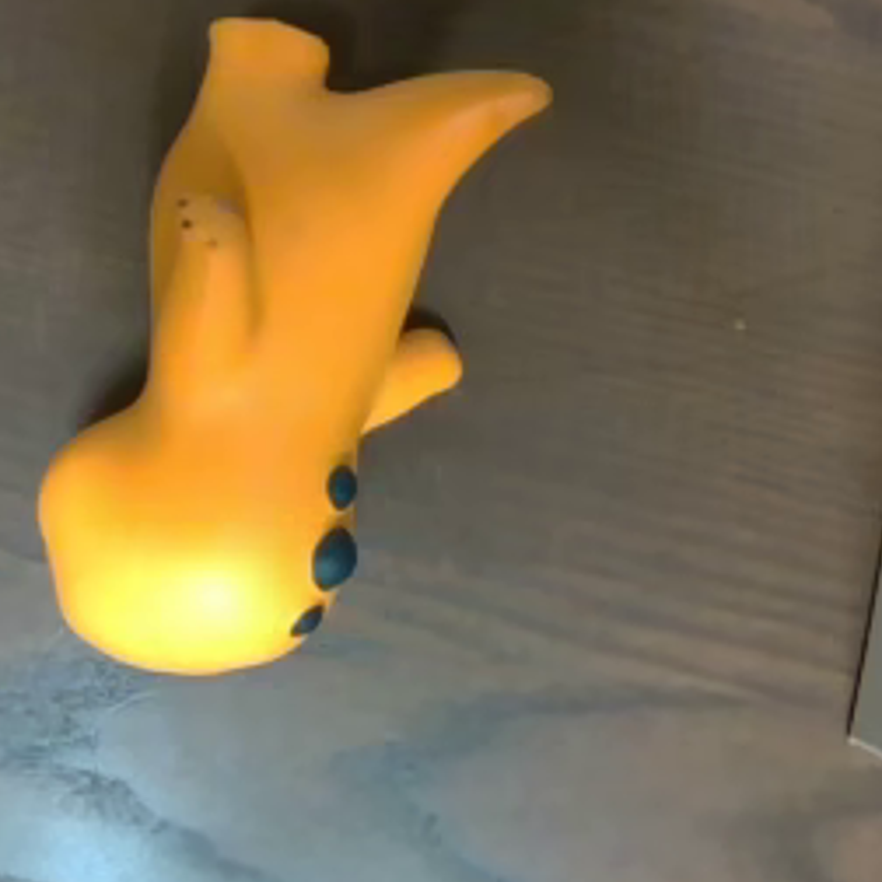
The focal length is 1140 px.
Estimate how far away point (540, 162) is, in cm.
29.6
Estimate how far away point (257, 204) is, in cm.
22.2
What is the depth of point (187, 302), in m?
0.21
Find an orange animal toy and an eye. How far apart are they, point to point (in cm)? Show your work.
Orange animal toy: at (201, 484), depth ≈ 22.6 cm
Eye: at (334, 551), depth ≈ 23.5 cm
Offset across the image ≈ 2.9 cm
Depth offset = 23.5 - 22.6 = 0.9 cm
Total distance = √(offset across the image² + depth offset²) = √(2.9² + 0.9²) = 3.0 cm
